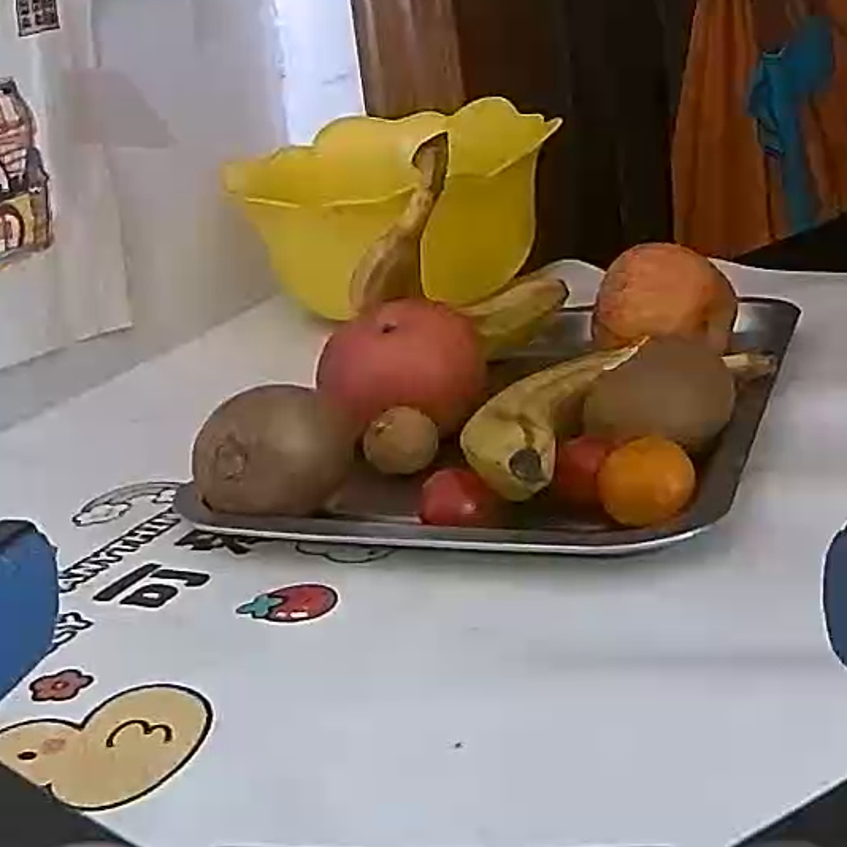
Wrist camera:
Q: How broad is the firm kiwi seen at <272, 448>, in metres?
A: 0.057 m
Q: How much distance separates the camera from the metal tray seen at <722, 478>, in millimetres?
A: 381 mm
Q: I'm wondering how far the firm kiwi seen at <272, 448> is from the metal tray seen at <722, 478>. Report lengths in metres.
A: 0.153 m
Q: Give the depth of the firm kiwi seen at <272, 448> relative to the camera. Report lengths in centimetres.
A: 40.2 cm
